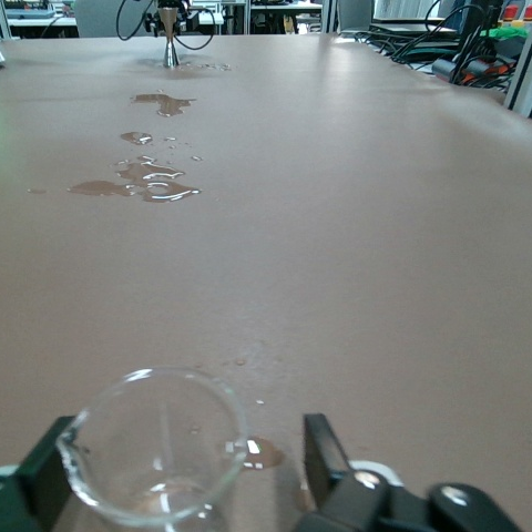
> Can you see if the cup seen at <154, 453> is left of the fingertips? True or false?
True
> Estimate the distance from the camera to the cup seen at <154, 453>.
0.166 m
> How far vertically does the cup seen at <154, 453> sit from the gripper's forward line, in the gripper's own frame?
Down by 0.013 m
